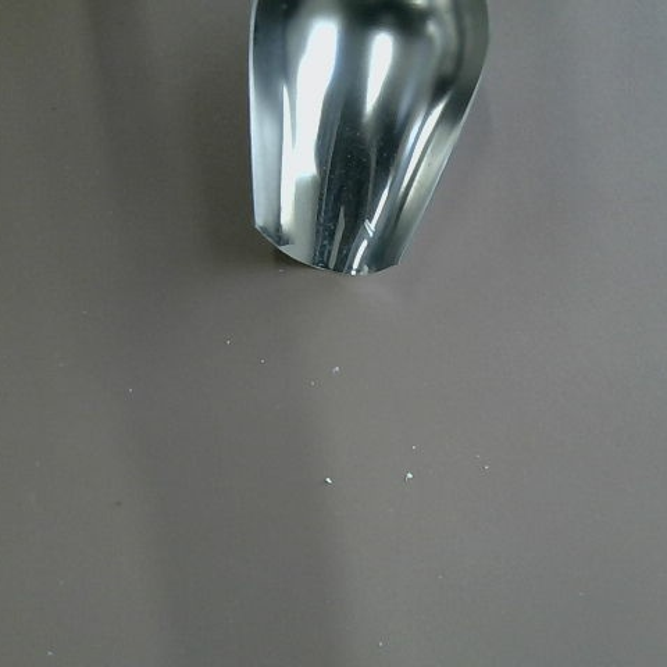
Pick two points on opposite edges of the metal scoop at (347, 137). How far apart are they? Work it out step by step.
Actual size ≈ 8.8 cm
Edges: (252, 137), (456, 137)
Size in the image = 456 − 252 = 204 px
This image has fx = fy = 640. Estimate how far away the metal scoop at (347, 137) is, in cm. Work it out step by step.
Depth = focal length × actual size ÷ size in the image = 640 × 8.8 ÷ 204 = 27.6 cm
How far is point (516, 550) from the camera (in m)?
0.316
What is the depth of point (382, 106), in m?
0.278
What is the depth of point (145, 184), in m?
0.308
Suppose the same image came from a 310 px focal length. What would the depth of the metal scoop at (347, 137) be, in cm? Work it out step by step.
Depth = focal length × actual size ÷ size in the image = 310 × 8.8 ÷ 204 = 13.4 cm
